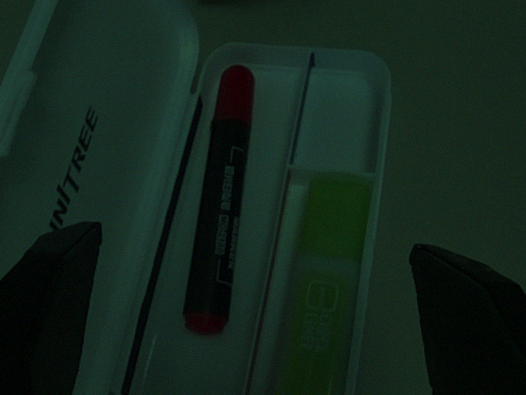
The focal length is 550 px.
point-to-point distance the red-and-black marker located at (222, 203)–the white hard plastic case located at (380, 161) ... 68 mm
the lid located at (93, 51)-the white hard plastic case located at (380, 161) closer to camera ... the lid
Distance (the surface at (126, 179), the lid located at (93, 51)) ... 51 mm
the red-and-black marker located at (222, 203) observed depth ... 230 mm
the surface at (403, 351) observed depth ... 210 mm
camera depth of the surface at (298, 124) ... 250 mm
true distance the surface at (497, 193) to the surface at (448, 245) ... 31 mm
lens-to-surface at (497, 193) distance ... 233 mm
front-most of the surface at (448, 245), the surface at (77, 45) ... the surface at (77, 45)
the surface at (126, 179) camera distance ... 222 mm
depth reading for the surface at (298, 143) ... 251 mm
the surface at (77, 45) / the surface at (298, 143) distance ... 104 mm
